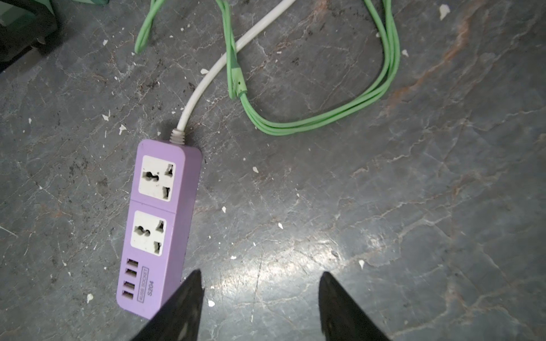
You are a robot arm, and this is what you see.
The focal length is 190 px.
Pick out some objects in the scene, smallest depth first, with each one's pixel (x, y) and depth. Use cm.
- green cable: [388, 35]; 15.6 cm
- purple power strip: [166, 175]; 17.3 cm
- green cable: [143, 36]; 19.7 cm

